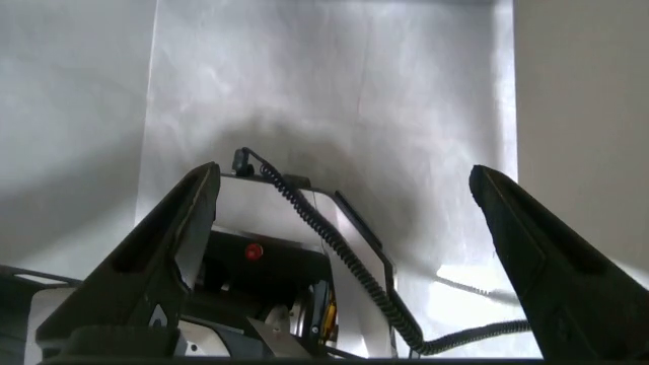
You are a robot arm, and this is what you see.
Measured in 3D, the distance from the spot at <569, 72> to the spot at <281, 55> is 58.1 centimeters.
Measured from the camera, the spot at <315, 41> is 77.3 centimeters away.
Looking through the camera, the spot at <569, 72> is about 42.3 centimeters away.
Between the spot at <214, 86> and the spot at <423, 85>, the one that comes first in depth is the spot at <423, 85>.
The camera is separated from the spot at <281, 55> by 79.3 centimeters.
